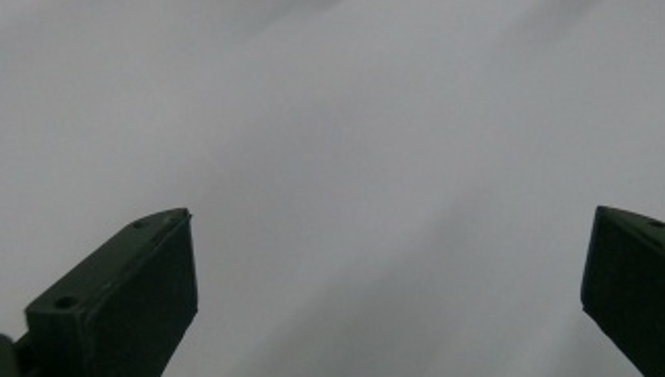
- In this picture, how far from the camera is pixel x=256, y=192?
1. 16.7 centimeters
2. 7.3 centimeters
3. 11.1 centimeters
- 1
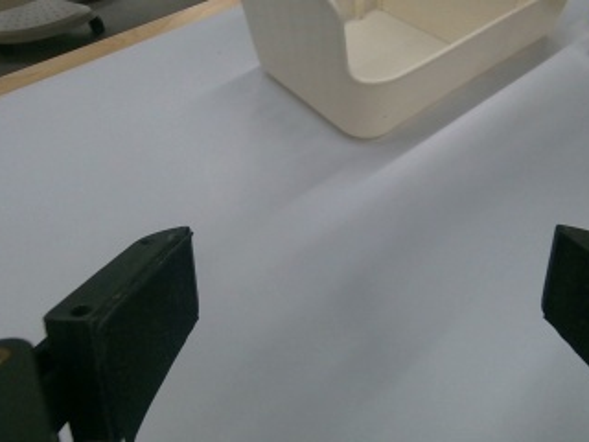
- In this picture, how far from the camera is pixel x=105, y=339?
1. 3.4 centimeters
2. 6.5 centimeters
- 2
